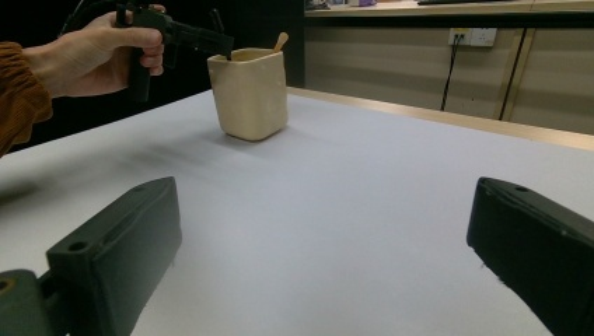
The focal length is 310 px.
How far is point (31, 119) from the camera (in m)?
0.310
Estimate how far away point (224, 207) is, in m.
0.301
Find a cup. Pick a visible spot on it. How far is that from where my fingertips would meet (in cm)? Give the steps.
Where the fingertips would meet: pixel (320, 185), depth ≈ 11.2 cm
Cup: pixel (248, 80), depth ≈ 37.9 cm
Forward = object depth - fingertip depth = 37.9 - 11.2 = 26.7 cm
Right of the fingertips ≈ -6.8 cm
Down from the fingertips ≈ -11.5 cm
Distance = sqrt(forward^2 + right^2 + down^2) = sqrt(26.7^2 + (-6.8)^2 + (-11.5)^2) = 29.9 cm
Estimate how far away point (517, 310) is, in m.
0.187
